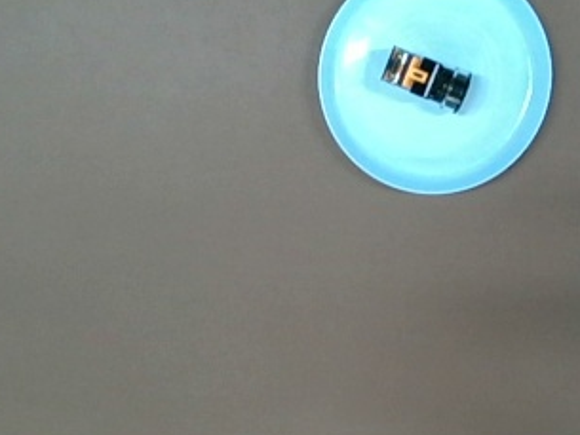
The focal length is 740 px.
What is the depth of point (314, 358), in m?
0.653
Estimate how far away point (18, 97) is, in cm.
63.1
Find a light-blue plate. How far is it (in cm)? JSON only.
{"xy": [449, 10], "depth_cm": 58.6}
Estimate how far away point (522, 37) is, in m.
0.583
